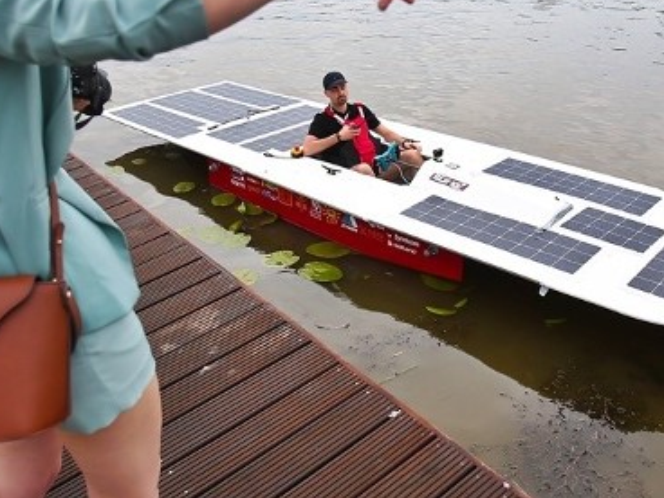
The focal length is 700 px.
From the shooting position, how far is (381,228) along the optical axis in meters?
7.01

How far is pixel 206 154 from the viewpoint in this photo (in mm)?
8590

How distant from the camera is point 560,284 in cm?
561

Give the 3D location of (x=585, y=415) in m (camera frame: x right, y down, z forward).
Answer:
(2.00, 1.31, 5.48)

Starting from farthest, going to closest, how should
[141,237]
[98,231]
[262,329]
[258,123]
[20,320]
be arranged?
[258,123] → [141,237] → [262,329] → [98,231] → [20,320]

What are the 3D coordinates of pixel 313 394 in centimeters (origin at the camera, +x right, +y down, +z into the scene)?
(-10, 81, 395)

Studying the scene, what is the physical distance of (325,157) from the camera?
7972 mm

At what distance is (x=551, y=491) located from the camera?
4846mm

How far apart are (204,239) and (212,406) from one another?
477 centimetres

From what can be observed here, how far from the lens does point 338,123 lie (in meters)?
7.79

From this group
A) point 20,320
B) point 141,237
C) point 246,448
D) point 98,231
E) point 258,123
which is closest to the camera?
point 20,320

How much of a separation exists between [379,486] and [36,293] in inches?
90.3

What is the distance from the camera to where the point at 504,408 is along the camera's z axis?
18.4 feet

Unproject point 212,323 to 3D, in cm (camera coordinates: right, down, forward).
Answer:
(-76, 48, 457)

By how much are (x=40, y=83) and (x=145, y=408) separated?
840 mm

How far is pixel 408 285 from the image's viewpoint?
7.18 meters

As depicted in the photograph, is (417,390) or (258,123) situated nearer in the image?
(417,390)

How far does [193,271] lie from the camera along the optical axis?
5.16 metres

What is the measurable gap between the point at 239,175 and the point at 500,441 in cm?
475

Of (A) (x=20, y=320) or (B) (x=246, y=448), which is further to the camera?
(B) (x=246, y=448)

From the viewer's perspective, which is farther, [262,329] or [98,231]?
[262,329]

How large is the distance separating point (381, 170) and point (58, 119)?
6311mm

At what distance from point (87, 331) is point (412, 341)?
5.06 m
